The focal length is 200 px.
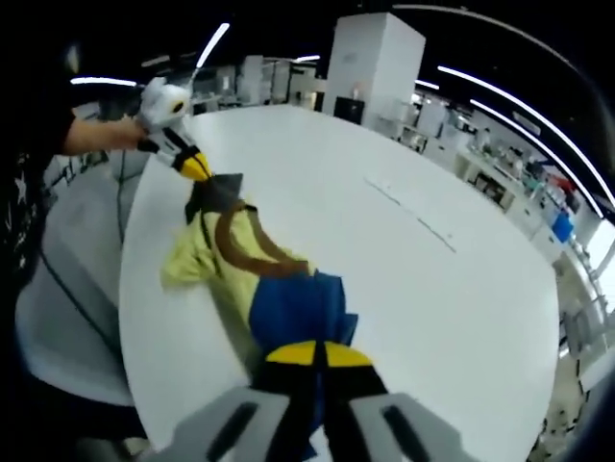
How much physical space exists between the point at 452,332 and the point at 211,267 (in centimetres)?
33.2

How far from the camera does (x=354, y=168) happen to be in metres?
0.540

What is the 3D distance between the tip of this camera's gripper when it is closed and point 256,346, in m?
0.105

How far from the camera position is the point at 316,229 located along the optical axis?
1.070 feet

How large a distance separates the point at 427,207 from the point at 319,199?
0.287 m

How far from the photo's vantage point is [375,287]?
0.861ft

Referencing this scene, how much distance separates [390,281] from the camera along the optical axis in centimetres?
27.3

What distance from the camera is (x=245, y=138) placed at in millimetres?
651

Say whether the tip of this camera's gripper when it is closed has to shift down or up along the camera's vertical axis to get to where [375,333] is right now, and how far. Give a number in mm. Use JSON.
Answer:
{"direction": "down", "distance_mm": 45}

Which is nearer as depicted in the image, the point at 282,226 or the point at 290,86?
the point at 282,226

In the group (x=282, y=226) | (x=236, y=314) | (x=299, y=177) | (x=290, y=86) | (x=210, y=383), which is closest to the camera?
(x=210, y=383)

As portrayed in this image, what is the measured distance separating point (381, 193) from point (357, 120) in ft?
8.068

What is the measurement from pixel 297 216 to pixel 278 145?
0.389 meters

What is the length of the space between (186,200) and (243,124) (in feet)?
2.292

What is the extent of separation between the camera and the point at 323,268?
273 mm

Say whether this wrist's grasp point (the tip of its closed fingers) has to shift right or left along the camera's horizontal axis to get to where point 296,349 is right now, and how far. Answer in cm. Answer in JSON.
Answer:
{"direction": "left", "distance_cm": 2.2}

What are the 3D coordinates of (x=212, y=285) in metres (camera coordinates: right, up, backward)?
(-0.130, -0.048, -0.230)

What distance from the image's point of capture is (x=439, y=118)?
5.276ft

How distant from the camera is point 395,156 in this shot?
0.724 m

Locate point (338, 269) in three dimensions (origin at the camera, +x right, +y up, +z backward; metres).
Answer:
(0.032, -0.031, -0.275)

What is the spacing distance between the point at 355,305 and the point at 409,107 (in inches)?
110.06

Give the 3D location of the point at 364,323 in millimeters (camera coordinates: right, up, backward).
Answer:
(58, -91, -223)

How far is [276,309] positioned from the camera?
139 millimetres

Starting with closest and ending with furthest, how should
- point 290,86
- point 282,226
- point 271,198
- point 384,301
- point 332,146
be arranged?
point 384,301 < point 282,226 < point 271,198 < point 332,146 < point 290,86

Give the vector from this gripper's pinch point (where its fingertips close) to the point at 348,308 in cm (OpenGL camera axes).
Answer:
(2.8, -1.9, -10.8)

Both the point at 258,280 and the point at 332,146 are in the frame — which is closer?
the point at 258,280

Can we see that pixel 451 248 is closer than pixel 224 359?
No
